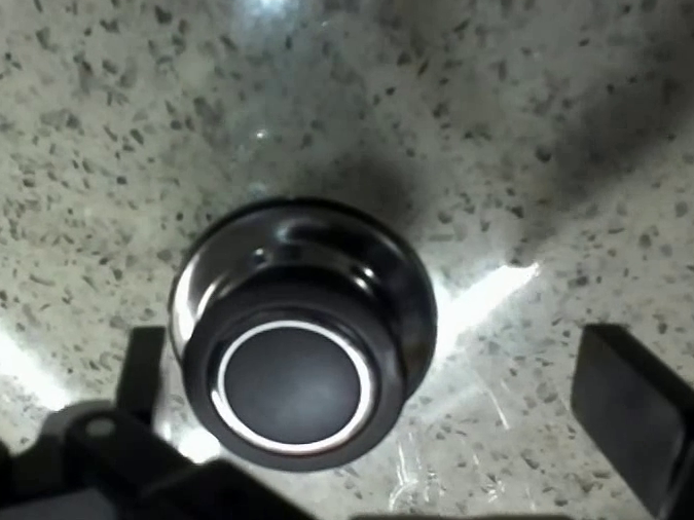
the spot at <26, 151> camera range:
19.2 cm
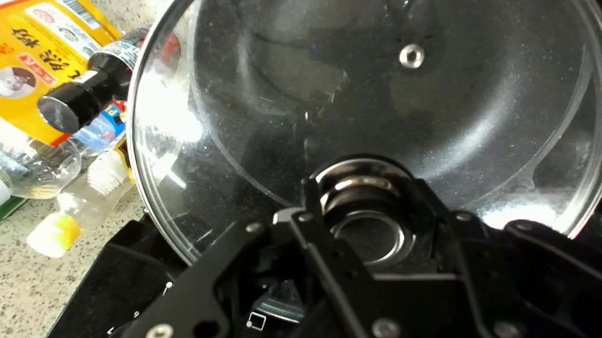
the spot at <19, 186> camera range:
28.8 cm
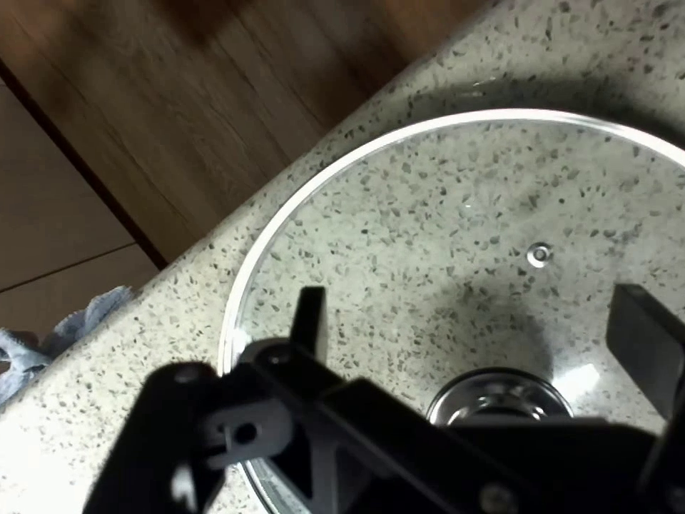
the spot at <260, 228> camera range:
25.2 cm
